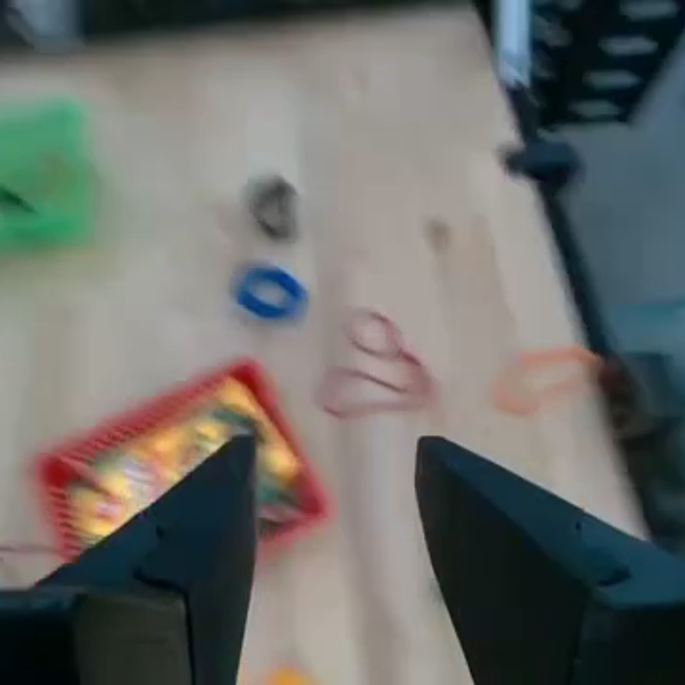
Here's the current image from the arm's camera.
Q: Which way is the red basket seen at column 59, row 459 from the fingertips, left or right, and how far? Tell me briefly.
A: Around 147 mm left.
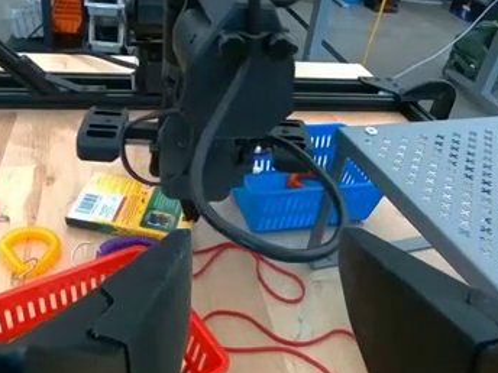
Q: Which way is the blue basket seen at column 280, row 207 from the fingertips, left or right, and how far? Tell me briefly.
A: Around 43 mm right.
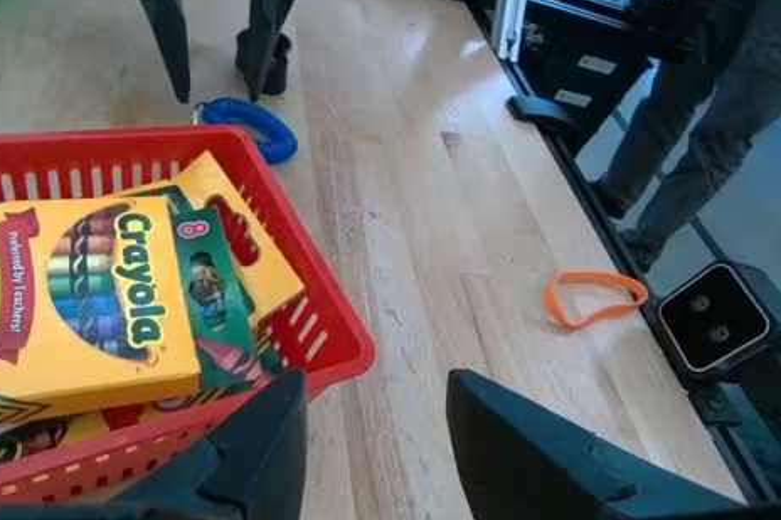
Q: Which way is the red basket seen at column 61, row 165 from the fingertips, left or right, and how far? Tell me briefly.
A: Around 101 mm left.
